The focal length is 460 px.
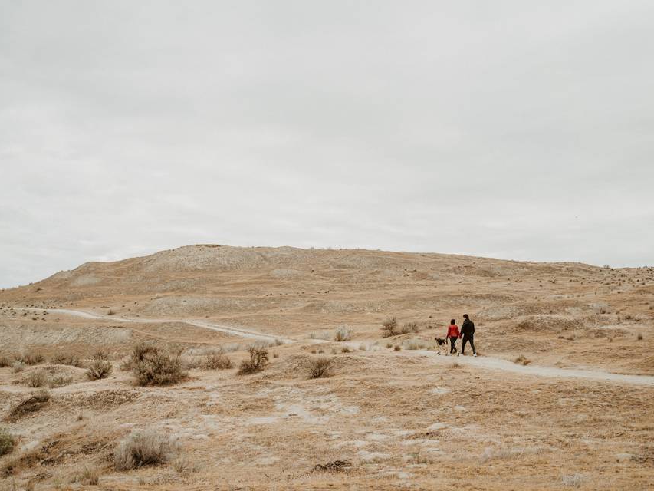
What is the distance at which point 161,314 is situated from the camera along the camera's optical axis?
4832cm

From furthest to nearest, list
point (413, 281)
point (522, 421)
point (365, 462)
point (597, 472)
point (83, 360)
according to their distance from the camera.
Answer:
point (413, 281) → point (83, 360) → point (522, 421) → point (365, 462) → point (597, 472)

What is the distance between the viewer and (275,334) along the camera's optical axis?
38.1 meters

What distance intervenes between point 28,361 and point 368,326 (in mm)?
22712

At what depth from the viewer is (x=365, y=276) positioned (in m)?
66.0

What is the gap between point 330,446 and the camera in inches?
378

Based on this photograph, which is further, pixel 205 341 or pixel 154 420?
pixel 205 341

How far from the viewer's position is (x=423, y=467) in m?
7.92

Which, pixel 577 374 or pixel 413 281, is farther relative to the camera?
pixel 413 281

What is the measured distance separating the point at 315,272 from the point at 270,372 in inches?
2123

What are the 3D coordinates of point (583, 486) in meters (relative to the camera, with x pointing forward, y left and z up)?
(6.54, -3.61, -3.40)

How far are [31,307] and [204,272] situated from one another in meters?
24.6

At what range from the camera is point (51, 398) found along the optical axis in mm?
15355

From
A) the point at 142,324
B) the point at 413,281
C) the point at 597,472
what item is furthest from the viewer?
the point at 413,281

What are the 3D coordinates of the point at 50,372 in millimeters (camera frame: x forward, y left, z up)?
(19986, 12231, -5633)

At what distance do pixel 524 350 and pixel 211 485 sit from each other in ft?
55.3

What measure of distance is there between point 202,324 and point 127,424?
28516 mm

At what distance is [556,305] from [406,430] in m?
23.1

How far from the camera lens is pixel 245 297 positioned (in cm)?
5258

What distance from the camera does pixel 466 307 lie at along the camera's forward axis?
4344cm

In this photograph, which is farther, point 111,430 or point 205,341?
point 205,341

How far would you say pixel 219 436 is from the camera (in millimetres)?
11111

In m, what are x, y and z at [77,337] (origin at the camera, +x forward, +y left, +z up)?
(37.65, 20.84, -7.66)
